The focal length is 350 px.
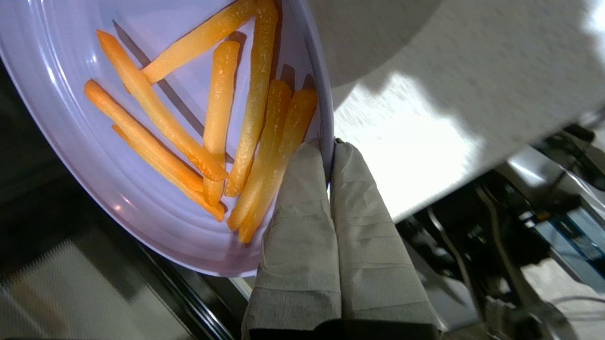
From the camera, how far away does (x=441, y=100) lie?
7.70 inches

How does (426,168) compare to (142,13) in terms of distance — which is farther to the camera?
(426,168)

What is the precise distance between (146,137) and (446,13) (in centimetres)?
16.3

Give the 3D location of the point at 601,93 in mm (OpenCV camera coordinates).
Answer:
(137, -35, 165)

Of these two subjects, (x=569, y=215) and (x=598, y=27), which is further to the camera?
(x=569, y=215)

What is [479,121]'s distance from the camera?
193 mm

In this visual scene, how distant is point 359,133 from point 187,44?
0.389ft

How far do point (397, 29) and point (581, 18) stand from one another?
0.257 feet

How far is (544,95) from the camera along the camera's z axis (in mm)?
175

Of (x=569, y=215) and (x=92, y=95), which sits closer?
(x=92, y=95)

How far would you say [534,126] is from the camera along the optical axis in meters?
0.18

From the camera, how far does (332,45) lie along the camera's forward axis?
207mm

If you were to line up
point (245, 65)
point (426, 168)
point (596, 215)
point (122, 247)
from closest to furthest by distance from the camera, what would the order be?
point (245, 65)
point (426, 168)
point (122, 247)
point (596, 215)

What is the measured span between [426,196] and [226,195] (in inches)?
5.13

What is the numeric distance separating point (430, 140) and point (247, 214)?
0.12 m

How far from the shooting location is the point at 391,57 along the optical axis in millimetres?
196

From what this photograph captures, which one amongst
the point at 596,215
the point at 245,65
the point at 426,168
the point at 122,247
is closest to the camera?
the point at 245,65

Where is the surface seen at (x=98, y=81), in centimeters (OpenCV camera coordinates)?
(-10.9, -4.7, 18.4)

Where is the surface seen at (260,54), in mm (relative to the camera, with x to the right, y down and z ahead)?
(-17, -45, 137)

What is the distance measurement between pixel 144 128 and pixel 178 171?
31 mm

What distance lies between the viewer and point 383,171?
233 millimetres

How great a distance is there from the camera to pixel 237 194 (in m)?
0.17

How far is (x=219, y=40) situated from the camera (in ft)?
0.48
